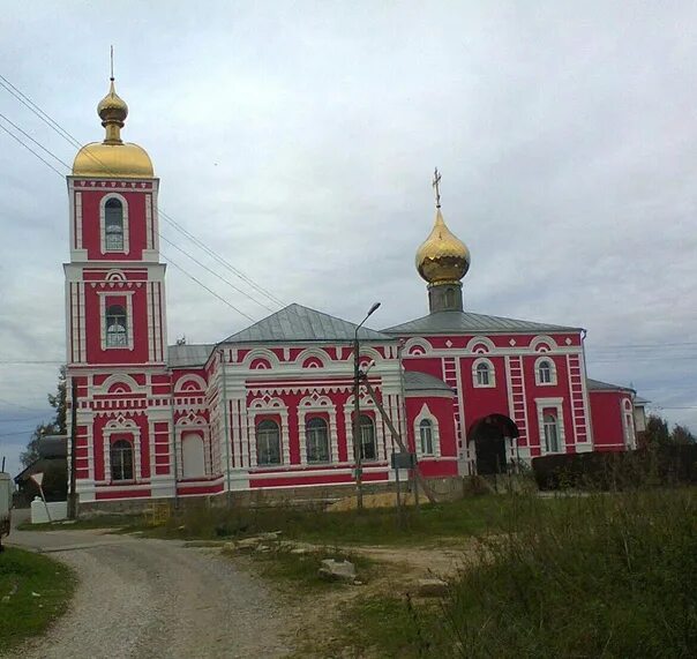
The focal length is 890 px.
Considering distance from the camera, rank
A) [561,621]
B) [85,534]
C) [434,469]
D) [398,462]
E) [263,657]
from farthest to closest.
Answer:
[434,469], [85,534], [398,462], [263,657], [561,621]

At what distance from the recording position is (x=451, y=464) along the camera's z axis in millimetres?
32625

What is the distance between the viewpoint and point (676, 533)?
6.46 meters

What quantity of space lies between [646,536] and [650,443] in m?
2.06

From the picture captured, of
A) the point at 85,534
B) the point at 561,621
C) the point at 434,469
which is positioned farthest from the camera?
the point at 434,469

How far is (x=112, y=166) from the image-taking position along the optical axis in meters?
34.4

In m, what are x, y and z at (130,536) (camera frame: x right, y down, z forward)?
(-5.80, 5.51, 23.84)

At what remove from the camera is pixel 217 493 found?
32.2 meters

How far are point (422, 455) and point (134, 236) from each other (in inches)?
540

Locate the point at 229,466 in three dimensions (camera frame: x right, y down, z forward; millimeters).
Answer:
(-4064, 4673, 30406)

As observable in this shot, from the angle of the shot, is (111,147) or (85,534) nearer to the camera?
(85,534)

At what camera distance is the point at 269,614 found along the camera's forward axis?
32.5 ft

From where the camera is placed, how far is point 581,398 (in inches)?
1454

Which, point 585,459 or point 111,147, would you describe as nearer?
point 585,459

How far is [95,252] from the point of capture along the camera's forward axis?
33.7 m

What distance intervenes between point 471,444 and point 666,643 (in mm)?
30314

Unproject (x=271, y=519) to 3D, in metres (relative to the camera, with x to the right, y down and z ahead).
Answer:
(-1.84, 4.56, 21.39)

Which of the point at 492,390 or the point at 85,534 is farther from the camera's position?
the point at 492,390

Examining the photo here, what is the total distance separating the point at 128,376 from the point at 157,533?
1093 cm

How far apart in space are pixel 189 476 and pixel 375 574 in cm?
2312

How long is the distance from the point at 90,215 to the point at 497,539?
2901 centimetres

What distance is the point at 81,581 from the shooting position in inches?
550

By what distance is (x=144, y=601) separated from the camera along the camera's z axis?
1130 cm
